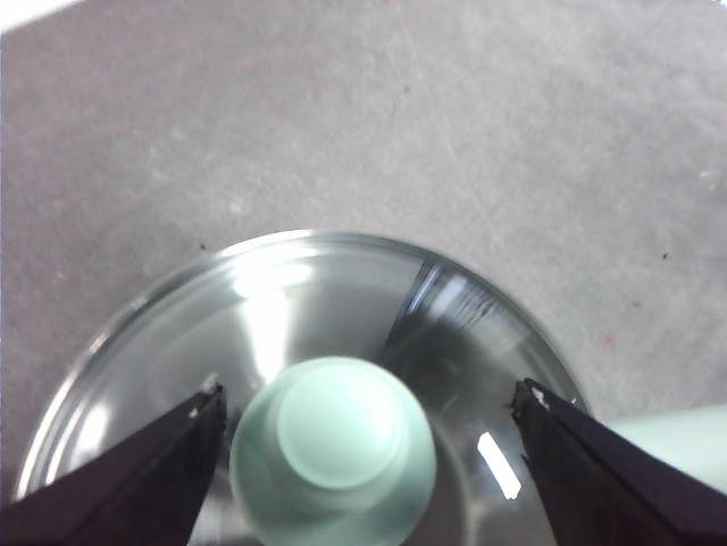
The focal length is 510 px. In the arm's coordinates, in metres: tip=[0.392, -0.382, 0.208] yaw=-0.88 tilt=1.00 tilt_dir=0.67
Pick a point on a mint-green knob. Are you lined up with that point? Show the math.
Mint-green knob: pixel (334, 465)
Going straight down, the gripper lands at: (376, 397)
Offset right in the image ≈ -0.009 m
Offset up in the image ≈ -0.019 m
Image right, in the arm's axes = (cos(yaw), sin(yaw)) = (cos(-0.88), sin(-0.88)) = (0.637, -0.771)
Image up, in the arm's axes = (-sin(yaw), cos(yaw)) = (0.771, 0.637)
Move = offset right × image right + offset up × image up = -0.009 × (0.637, -0.771) + (-0.019) × (0.771, 0.637) = (-0.020, -0.005) m
Goal = tip + move = (0.392, -0.382) + (-0.020, -0.005) = (0.372, -0.387) m
Length of the move = √((-0.020)² + (-0.005)²) = 0.021 m
Lined up (within 0.02 m)? 0.021 ≥ 0.02, so no
